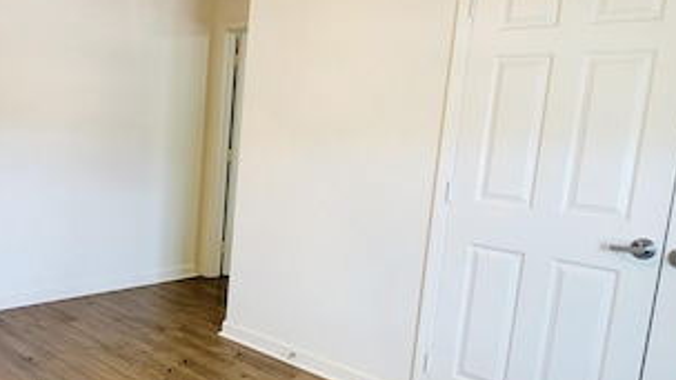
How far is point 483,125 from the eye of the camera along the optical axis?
2.68 metres

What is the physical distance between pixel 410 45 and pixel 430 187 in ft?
2.21

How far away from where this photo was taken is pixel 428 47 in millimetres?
2797

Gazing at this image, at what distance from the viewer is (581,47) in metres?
2.49

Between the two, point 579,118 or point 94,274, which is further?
point 94,274

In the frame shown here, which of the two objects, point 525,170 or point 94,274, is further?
point 94,274

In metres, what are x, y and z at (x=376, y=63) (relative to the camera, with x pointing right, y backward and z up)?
(0.15, -2.93, 0.62)

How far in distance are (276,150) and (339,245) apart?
671 millimetres

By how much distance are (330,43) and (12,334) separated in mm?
2467

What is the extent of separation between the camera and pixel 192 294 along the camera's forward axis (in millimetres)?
4301

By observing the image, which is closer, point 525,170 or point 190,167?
point 525,170

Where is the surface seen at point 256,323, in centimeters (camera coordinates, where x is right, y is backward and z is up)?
(-52, -340, -81)

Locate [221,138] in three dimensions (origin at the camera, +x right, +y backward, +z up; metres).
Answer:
(-1.01, -4.68, 0.43)

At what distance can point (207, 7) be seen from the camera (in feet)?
15.0

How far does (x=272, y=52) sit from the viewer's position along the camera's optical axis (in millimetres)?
3279

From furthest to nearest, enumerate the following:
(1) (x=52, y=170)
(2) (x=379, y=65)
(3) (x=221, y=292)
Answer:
(3) (x=221, y=292) > (1) (x=52, y=170) > (2) (x=379, y=65)

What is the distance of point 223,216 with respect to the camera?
4.77m

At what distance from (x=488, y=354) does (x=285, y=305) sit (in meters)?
1.11

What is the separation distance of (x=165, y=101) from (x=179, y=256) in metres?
1.32

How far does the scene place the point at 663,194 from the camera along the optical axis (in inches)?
93.2

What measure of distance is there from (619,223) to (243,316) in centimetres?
201

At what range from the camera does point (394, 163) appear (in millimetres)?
2895

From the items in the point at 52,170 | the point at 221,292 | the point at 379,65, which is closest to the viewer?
the point at 379,65
